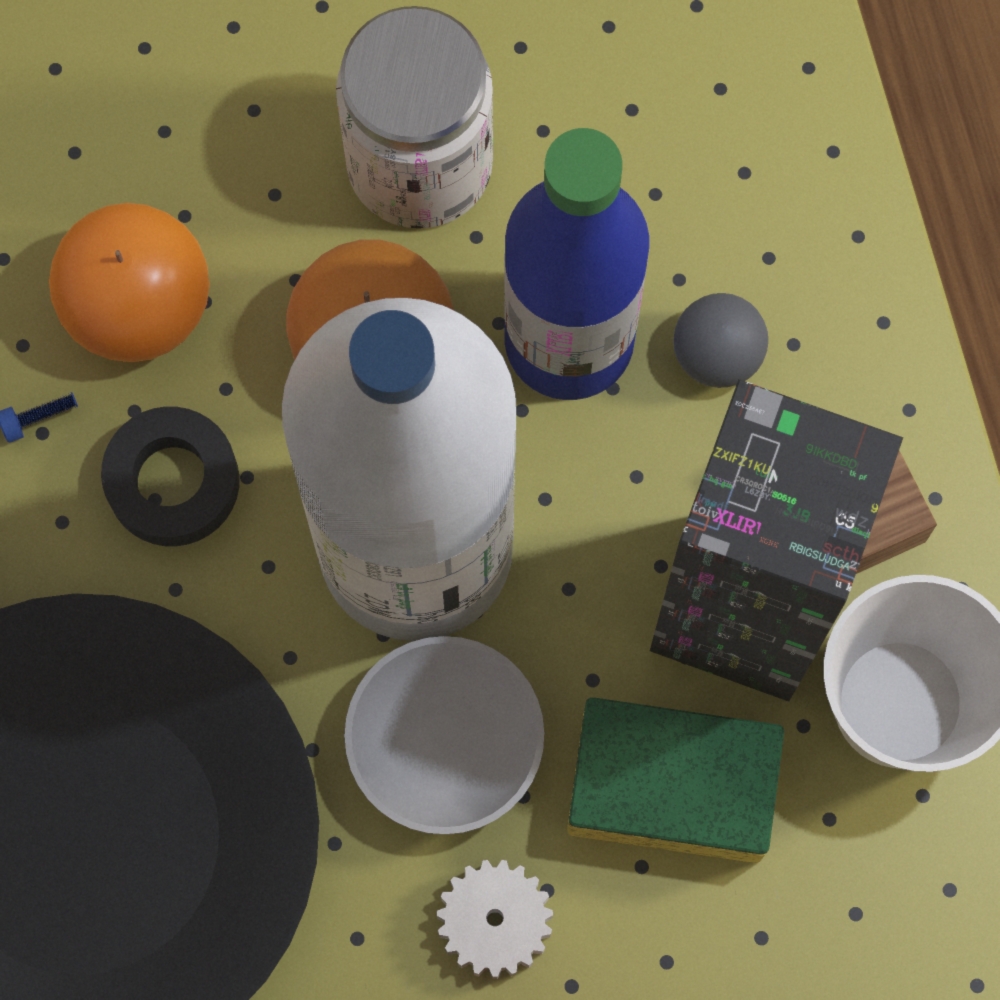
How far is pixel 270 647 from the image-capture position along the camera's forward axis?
1326mm

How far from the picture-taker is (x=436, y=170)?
129.4 centimetres

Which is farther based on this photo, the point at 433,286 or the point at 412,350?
the point at 433,286

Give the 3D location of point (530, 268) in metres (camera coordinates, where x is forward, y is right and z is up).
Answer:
(1.209, 0.012, 0.095)

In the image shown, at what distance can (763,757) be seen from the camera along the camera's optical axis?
1.28 metres

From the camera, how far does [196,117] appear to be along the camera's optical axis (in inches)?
54.53

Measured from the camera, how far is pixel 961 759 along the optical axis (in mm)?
1237

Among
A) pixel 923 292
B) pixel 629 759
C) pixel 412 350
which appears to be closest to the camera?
pixel 412 350

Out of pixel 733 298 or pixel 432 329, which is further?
pixel 733 298

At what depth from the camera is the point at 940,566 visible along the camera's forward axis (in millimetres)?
1335

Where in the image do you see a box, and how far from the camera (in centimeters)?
[773,539], 110.8 centimeters

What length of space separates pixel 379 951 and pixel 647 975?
4.63 inches

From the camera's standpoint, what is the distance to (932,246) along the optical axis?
208.1 centimetres

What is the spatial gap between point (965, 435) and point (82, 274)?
0.41 metres

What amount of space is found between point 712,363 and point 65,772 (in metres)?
0.34

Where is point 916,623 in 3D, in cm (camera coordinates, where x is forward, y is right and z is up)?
(129.9, 18.3, -5.4)

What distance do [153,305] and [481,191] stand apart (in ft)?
0.55

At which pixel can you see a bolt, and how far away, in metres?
(17, 423), 1.335 metres

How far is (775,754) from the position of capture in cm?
127.6
